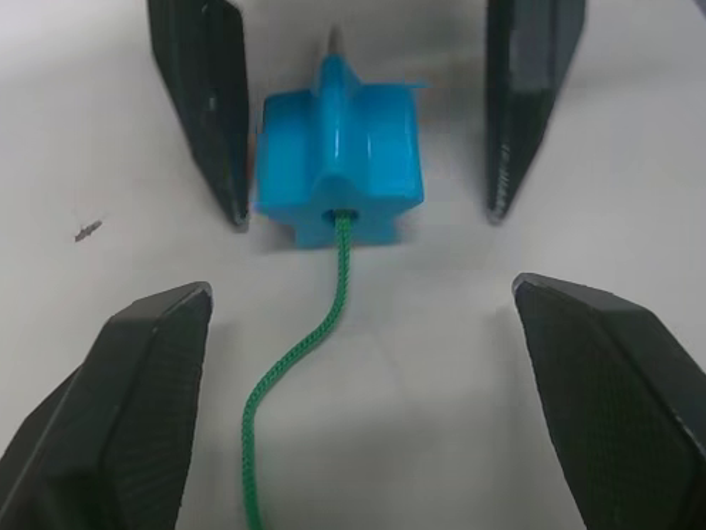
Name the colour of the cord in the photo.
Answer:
The cord is green.
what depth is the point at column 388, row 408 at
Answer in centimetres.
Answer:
It's about 11.1 centimetres away.
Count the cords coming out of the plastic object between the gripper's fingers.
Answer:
There is one cord.
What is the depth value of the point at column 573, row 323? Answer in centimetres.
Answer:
Approximately 7.9 centimetres.
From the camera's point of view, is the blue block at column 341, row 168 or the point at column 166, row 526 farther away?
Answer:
It's the blue block at column 341, row 168.
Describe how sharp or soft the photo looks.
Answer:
The photo looks somewhat soft and slightly blurry.
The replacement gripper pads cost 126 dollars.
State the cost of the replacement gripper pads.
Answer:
126 dollars
